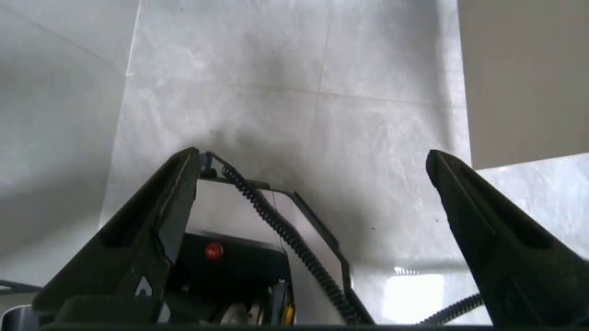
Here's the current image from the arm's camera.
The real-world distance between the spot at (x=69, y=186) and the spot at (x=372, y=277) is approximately 30.6 in.
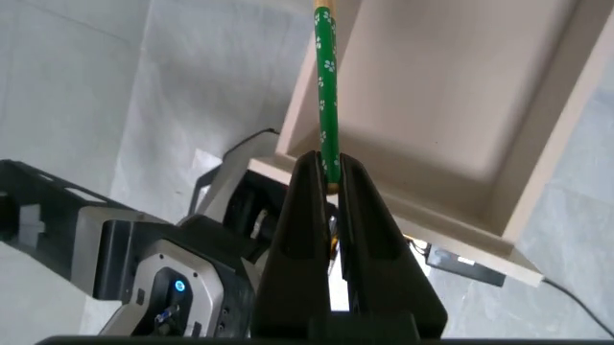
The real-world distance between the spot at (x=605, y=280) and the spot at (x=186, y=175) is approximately 52.0 in.
